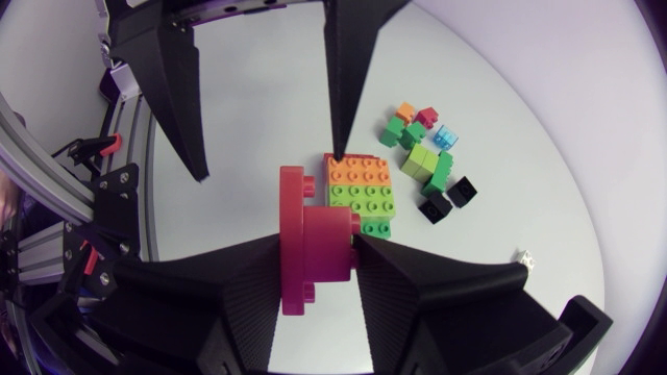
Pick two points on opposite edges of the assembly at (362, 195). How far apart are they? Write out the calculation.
Physical size ≈ 6.3 cm
Opposite edges: (328, 198), (393, 194)
Size in pixels = √((393 − 328)² + (198 − 194)²) = 65 px
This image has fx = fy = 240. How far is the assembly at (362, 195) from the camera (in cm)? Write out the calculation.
Depth = focal length × physical size / size in pixels = 240 × 6.3 / 65 = 23.3 cm
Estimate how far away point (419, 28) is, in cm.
57.1
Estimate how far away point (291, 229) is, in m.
0.09
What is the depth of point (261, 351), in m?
0.06
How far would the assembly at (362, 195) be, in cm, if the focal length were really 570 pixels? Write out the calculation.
Depth = focal length × physical size / size in pixels = 570 × 6.3 / 65 = 55.2 cm
